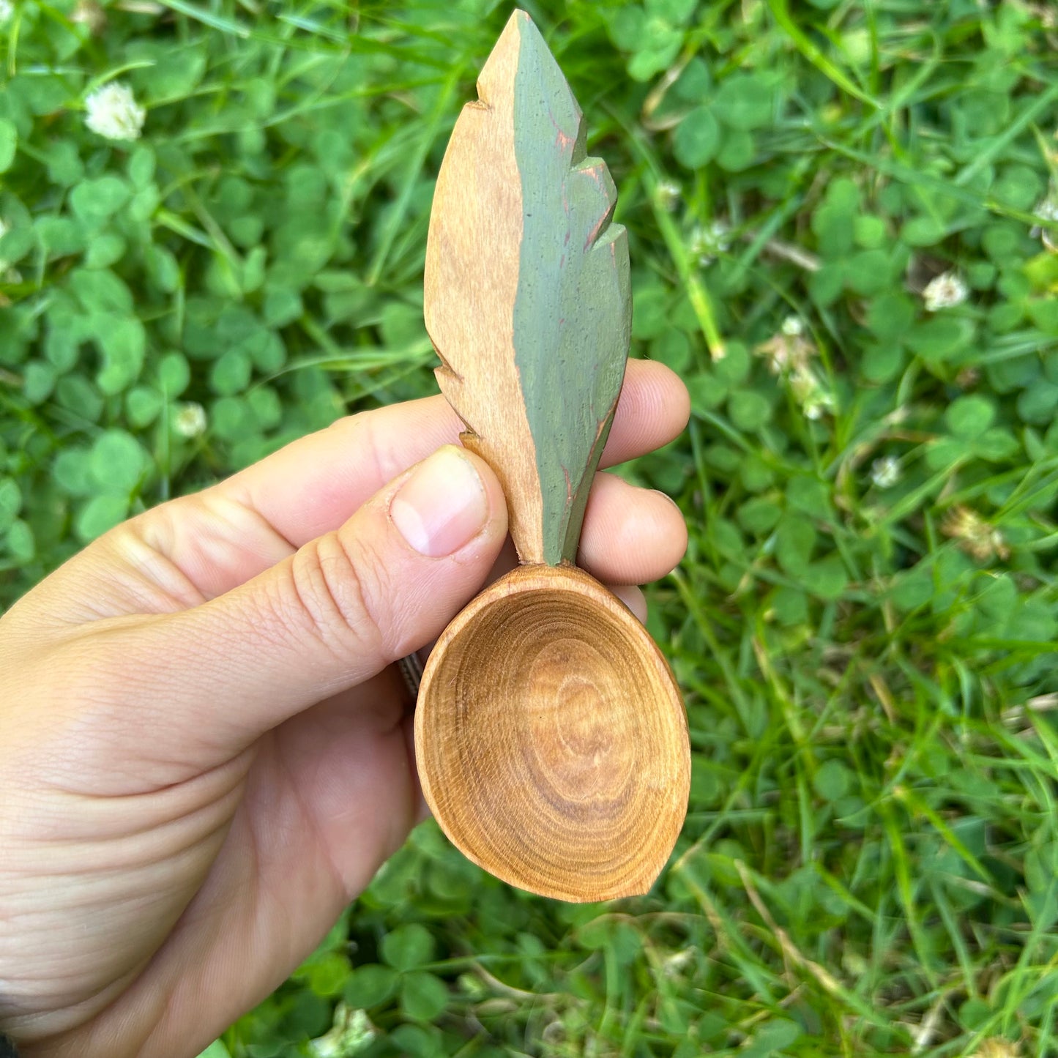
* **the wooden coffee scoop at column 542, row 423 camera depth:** 24 cm
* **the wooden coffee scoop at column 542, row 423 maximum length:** 15 cm
